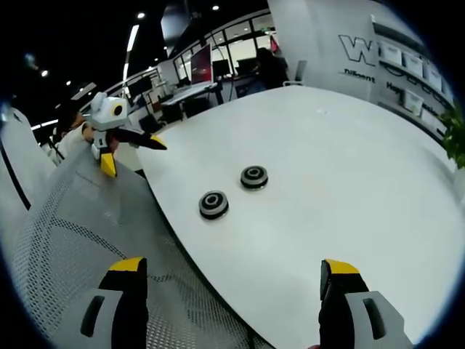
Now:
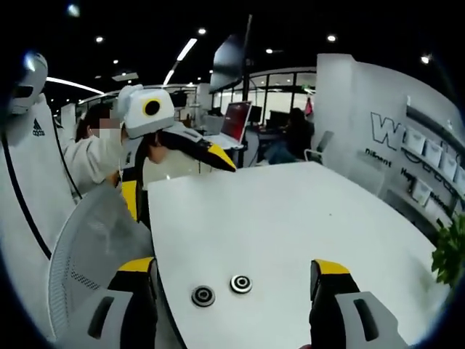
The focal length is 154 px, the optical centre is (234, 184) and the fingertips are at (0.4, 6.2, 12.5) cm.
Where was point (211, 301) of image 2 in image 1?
[223, 207]
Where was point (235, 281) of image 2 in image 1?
[246, 173]
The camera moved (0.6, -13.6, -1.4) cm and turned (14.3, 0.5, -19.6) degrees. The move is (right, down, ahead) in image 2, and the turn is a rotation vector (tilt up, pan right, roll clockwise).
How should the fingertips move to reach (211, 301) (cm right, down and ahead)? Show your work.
Match in image 1: (223, 207)
Lens distortion: too large to triangulate
Estimated depth: about 21.3 cm
Right of the camera: about -4.0 cm
Down from the camera: about 20.7 cm
Offset = (right, down, depth) - fingertips = (-4.0, 20.7, 21.3) - (0.4, 6.2, 12.5) = (-4.4, 14.5, 8.8) cm
Between the fingers? no
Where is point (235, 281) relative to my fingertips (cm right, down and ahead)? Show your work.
Match in image 1: (246, 173)
Lens distortion: too large to triangulate
Estimated depth: about 25.6 cm
Right of the camera: about 0.2 cm
Down from the camera: about 18.5 cm
Offset = (right, down, depth) - fingertips = (0.2, 18.5, 25.6) - (0.4, 6.2, 12.5) = (-0.2, 12.3, 13.1) cm
Between the fingers? no
